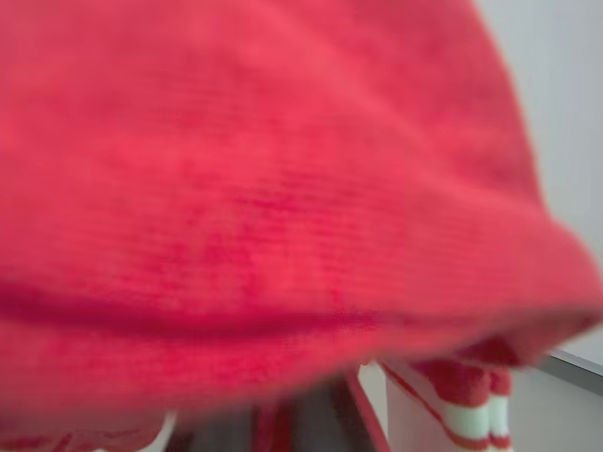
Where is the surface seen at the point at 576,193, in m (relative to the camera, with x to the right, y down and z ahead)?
(0.422, -0.049, 0.623)

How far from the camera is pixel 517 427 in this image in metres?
0.66

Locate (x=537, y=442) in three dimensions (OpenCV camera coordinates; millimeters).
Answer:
(390, 359, 642)

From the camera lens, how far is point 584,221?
0.63m

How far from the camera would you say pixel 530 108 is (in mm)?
622

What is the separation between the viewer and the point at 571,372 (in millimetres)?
729

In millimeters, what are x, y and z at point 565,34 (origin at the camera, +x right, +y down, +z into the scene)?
(369, -269, 566)

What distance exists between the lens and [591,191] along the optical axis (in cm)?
61.0

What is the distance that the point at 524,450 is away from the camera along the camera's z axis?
62.5 cm

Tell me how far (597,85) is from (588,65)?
1.22 inches

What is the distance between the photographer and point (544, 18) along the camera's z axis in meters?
0.57

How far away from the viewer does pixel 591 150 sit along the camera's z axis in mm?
594

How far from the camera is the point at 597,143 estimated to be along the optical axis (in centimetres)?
58.7
